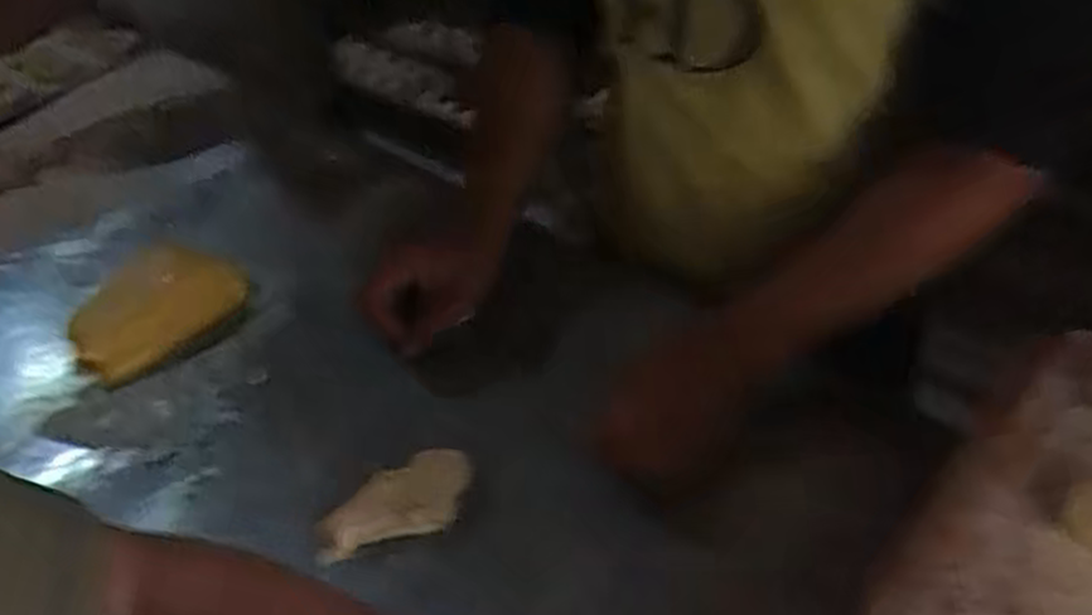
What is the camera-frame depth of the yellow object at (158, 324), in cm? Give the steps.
Edge pixels: (78, 365), (223, 258)
True size parallel to the image plane: about 16.6 cm
Size in pixels = sqrt((223 - 78)^2 + (365 - 258)^2) = 180 px
Focal length: about 930 px
Distance from the camera = focal length * true size / size in pixels = 930 * 16.6 / 180 = 85.8 cm
